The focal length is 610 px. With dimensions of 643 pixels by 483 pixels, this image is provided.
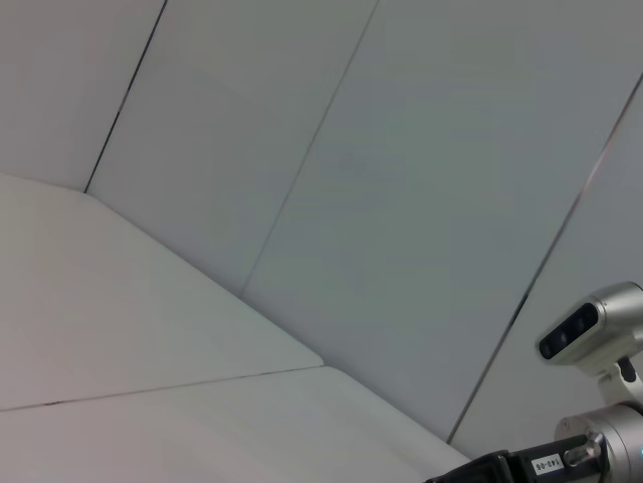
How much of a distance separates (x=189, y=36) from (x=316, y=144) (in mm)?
321

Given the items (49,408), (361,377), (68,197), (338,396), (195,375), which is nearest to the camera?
(49,408)

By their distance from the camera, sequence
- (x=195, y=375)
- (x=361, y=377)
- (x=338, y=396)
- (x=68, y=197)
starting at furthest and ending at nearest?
(x=68, y=197)
(x=361, y=377)
(x=338, y=396)
(x=195, y=375)

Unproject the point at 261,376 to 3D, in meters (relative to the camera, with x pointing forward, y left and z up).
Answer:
(0.701, 0.061, -0.150)

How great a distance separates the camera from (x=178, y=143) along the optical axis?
3.434 feet

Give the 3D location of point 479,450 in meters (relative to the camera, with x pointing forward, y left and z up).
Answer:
(0.775, -0.207, -0.257)

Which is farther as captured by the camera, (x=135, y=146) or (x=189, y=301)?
(x=135, y=146)

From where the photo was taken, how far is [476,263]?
79.8 centimetres

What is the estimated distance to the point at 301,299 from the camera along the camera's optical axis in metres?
0.916

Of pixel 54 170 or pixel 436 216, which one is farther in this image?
pixel 54 170

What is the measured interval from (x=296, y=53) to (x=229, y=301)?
397 millimetres

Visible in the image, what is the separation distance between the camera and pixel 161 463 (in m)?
0.452

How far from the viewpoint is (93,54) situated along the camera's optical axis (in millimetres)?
1004

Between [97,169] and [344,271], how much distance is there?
527mm

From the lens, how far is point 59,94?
0.989 meters

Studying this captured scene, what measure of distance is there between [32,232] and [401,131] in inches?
20.07

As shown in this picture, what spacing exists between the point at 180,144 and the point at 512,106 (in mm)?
545

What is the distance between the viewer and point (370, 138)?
88.7 centimetres

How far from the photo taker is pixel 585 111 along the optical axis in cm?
75.4

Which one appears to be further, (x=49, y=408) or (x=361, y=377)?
(x=361, y=377)

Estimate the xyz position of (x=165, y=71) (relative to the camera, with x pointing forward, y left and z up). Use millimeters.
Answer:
(1070, 260, 302)

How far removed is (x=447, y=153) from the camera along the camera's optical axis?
32.68 inches

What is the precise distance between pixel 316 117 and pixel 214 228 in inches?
9.72
